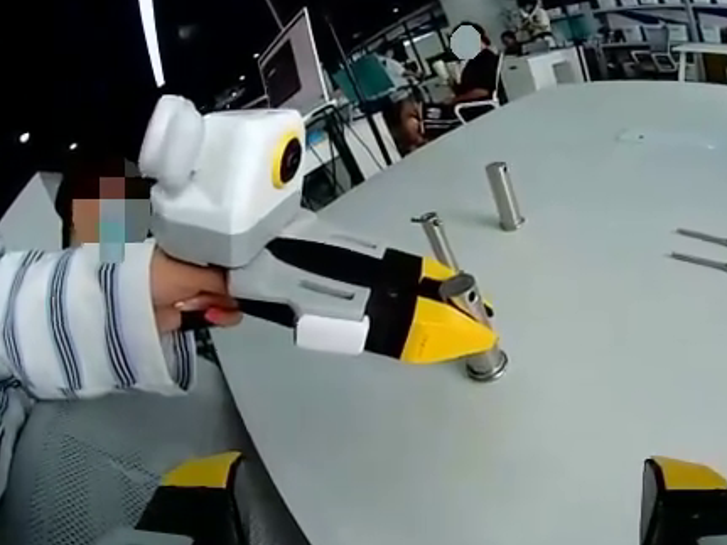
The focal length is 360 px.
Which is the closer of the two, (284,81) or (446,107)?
(284,81)

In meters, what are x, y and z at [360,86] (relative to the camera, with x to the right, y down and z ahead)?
(-0.056, -1.037, 1.819)

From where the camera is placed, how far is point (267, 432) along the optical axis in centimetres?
24.9

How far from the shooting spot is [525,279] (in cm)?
25.3

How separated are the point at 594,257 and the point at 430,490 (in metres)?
0.206

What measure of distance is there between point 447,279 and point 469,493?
0.111 meters

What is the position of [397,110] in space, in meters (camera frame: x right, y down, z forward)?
(0.193, -1.110, 2.270)

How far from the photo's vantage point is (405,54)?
15.922 feet

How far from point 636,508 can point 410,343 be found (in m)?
0.130

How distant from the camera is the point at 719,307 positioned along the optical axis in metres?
0.137

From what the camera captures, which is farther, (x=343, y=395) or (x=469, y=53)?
(x=469, y=53)

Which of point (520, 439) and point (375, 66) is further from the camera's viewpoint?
point (375, 66)

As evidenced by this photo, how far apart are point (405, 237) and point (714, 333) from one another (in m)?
0.327

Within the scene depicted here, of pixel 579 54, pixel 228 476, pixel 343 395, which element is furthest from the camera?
pixel 579 54

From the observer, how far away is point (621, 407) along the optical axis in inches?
5.31

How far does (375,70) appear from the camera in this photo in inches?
68.79

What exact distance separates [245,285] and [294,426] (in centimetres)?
13.8

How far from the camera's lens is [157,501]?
6.8cm

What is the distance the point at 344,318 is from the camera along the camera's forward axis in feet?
0.499

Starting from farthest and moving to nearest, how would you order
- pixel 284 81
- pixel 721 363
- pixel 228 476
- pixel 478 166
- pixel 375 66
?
pixel 375 66 → pixel 284 81 → pixel 478 166 → pixel 721 363 → pixel 228 476

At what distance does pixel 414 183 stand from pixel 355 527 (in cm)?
50.8

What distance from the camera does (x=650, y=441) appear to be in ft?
0.367

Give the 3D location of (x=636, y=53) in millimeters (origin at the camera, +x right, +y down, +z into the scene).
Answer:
(3264, -2995, 2934)
